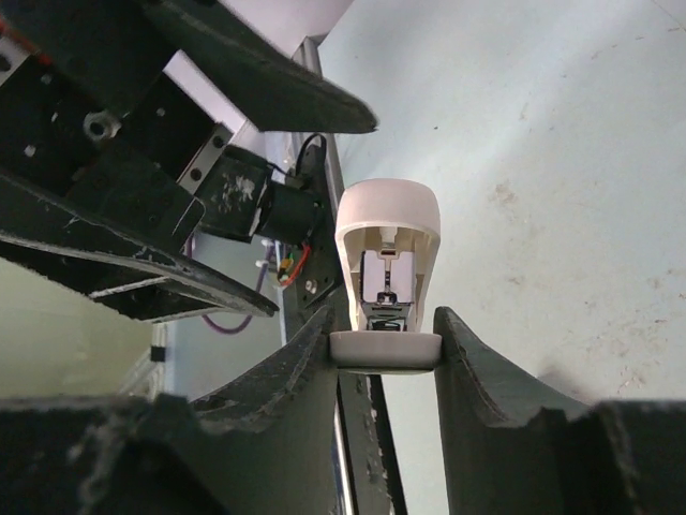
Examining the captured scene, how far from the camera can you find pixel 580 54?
0.30m

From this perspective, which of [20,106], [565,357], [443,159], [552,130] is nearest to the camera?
[20,106]

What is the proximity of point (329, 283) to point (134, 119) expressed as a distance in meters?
0.29

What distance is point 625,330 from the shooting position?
0.794 feet

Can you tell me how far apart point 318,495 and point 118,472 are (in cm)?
7.5

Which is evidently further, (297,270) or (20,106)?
(297,270)

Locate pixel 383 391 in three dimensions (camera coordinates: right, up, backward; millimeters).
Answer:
(35, -114, -392)

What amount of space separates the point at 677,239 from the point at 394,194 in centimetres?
19.9

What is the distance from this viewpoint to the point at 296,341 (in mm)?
111

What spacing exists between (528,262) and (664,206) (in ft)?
0.29

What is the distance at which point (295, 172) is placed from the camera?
0.58 meters

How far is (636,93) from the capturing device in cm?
26.7

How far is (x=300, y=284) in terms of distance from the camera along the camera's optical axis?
0.52m

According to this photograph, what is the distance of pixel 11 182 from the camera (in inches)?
6.10

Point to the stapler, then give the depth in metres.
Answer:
[385, 230], 0.123 metres

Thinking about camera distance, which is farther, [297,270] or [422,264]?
[297,270]

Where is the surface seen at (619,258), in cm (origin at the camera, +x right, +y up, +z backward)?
(16.2, 0.0, -25.4)

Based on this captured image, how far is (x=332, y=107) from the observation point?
18.4 cm
